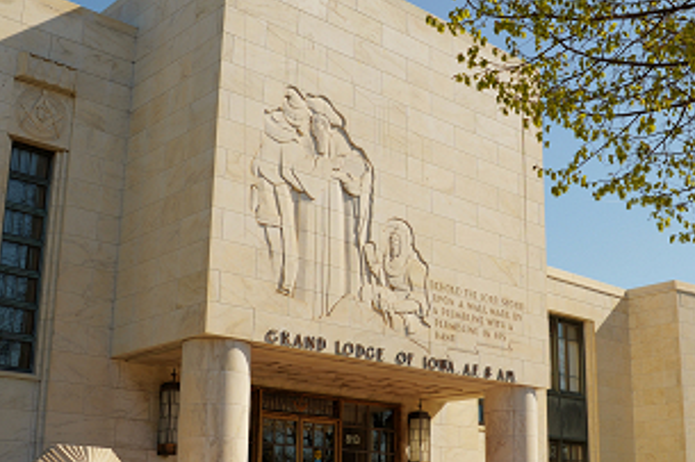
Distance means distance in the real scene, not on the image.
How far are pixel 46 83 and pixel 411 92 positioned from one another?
649 centimetres

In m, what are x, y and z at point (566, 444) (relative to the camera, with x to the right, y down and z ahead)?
(5.71, 5.61, 25.64)

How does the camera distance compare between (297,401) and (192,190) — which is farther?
(297,401)

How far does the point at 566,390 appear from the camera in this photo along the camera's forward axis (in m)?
26.1

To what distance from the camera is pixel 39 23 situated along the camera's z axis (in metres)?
17.7

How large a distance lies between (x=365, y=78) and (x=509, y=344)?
5827 millimetres

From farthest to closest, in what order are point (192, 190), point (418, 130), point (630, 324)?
point (630, 324) → point (418, 130) → point (192, 190)

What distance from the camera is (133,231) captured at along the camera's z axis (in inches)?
686

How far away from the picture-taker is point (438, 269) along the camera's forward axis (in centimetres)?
1844

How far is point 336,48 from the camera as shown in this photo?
18.2 meters

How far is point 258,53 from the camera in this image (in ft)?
55.7

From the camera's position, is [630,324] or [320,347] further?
[630,324]

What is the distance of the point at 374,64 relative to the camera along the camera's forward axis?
18.8m

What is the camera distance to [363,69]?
61.0ft

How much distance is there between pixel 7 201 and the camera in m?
17.0

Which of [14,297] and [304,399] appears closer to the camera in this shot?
[14,297]

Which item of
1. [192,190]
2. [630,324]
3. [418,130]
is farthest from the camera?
[630,324]

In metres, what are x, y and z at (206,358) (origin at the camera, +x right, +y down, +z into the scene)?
(-2.10, 1.92, 15.32)

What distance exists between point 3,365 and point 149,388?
2.35 meters

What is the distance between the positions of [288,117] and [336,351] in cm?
401

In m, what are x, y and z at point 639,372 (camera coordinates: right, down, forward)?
(8.21, 3.98, 27.46)

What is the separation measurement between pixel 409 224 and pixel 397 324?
1.94 metres

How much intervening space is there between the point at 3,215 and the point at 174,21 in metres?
4.40
